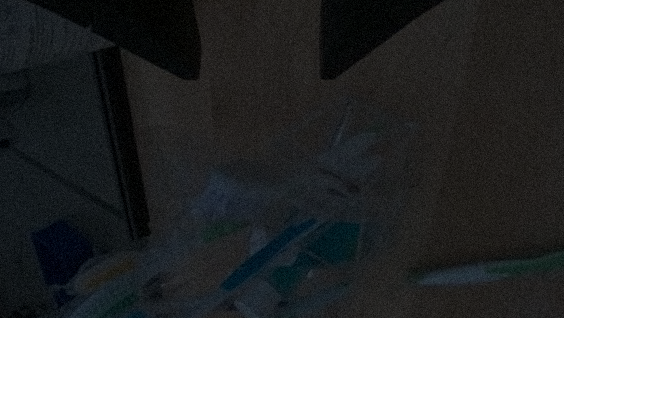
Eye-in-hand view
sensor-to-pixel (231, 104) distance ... 12.6 in.
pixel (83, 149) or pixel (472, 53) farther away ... Pixel (83, 149).
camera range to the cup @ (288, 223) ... 8.5 in.
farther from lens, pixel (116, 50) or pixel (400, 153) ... Pixel (116, 50).
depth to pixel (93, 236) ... 109.4 in.
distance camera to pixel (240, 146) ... 13.2 in.
